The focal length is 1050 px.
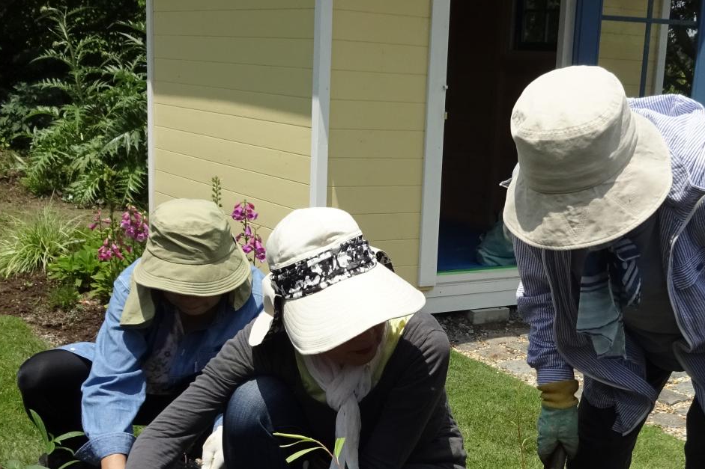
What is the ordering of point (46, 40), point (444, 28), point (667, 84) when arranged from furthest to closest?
1. point (46, 40)
2. point (667, 84)
3. point (444, 28)

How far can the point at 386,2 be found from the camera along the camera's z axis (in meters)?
6.41

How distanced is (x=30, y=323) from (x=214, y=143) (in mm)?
1997

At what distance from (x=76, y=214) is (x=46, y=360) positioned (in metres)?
6.64

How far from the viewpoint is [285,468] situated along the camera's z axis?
2996 mm

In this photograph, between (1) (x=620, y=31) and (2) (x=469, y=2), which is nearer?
(1) (x=620, y=31)

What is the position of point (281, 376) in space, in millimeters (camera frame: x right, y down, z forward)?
(-199, 403, 2982)

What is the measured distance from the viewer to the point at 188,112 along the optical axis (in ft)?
27.1

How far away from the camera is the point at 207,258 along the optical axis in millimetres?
3283

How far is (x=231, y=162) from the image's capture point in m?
7.51

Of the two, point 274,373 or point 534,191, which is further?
point 274,373

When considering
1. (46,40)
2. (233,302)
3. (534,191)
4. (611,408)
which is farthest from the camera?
(46,40)

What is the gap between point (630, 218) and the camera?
7.05 ft

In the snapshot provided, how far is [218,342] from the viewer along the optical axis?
3.49 m

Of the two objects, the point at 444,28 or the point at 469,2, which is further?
the point at 469,2

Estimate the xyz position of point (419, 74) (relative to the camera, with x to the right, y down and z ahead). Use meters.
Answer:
(0.42, -0.98, 6.60)

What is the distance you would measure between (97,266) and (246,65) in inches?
64.7

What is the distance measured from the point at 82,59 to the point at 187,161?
21.5ft

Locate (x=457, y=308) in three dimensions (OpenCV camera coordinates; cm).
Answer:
(69, 49, 691)

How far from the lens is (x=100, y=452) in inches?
122

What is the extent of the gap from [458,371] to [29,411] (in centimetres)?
288

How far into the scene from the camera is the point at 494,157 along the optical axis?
9879mm

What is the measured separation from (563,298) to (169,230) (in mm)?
1254
